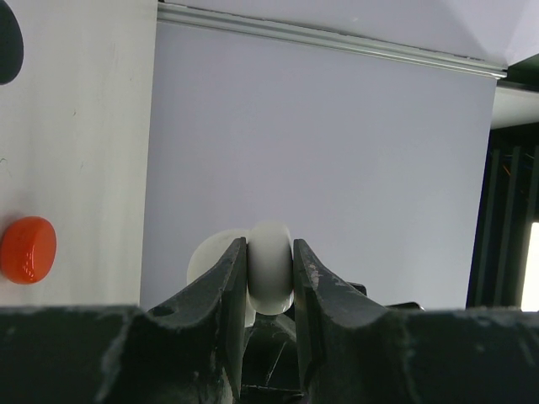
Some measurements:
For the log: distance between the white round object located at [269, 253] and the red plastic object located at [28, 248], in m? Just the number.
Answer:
0.188
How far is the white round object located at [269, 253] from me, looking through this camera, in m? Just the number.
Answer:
0.140
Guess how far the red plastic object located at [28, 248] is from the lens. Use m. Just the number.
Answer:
0.223
